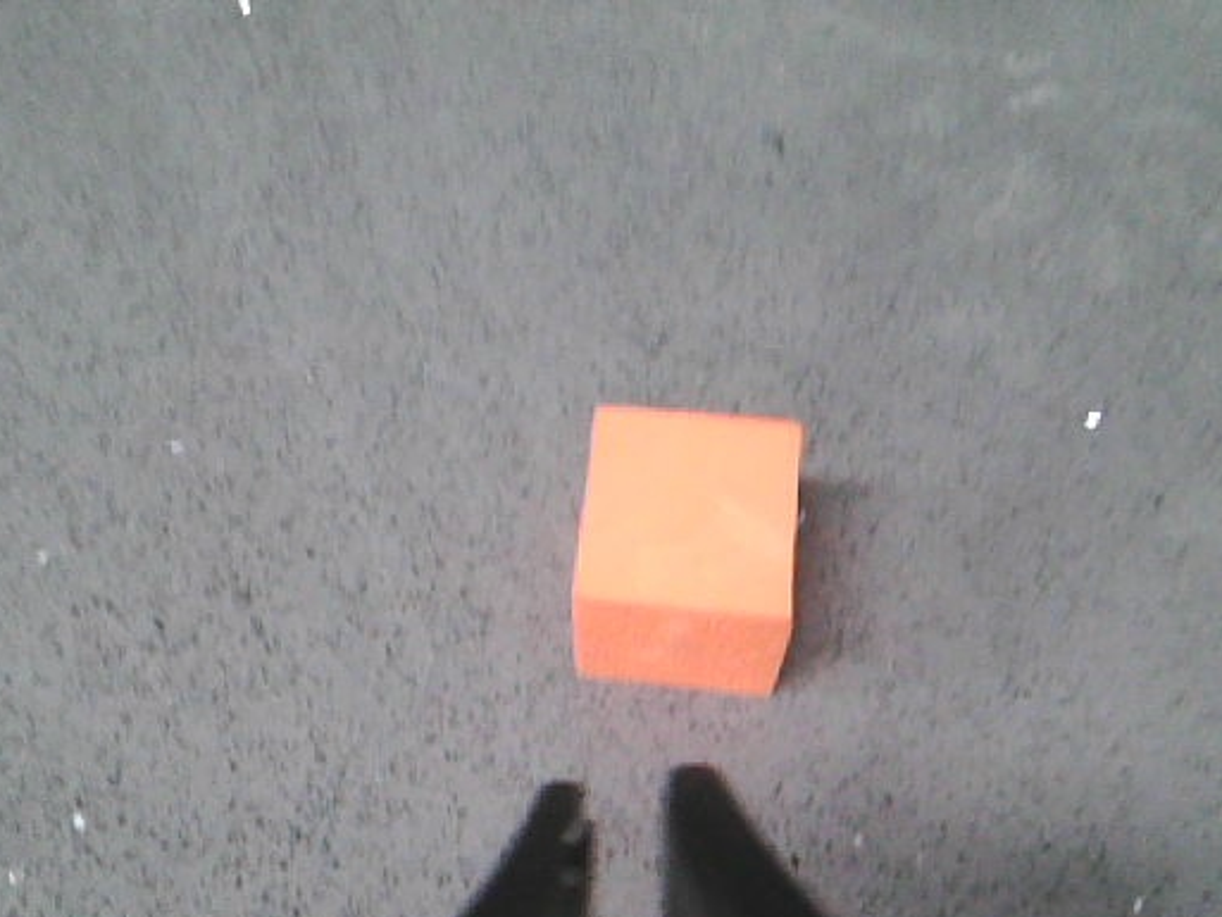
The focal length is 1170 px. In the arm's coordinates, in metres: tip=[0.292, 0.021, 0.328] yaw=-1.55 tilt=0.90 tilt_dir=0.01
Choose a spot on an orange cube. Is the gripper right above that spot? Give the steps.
Orange cube: pixel (691, 494)
Where the gripper would land: (653, 871)
Error right in the image ≈ 0.015 m
Error up in the image ≈ 0.145 m
Image right, in the arm's axes = (cos(yaw), sin(yaw)) = (cos(-1.55), sin(-1.55)) = (0.021, -1.000)
Image up, in the arm's axes = (-sin(yaw), cos(yaw)) = (1.000, 0.021)
Move = error right × image right + error up × image up = 0.015 × (0.021, -1.000) + 0.145 × (1.000, 0.021) = (0.145, -0.012) m
Target = tip + move = (0.292, 0.021) + (0.145, -0.012) = (0.437, 0.009) m
Length of the move = √(0.145² + (-0.012)²) = 0.145 m
Lined up (within 0.02 m)? 0.145 ≥ 0.02, so no
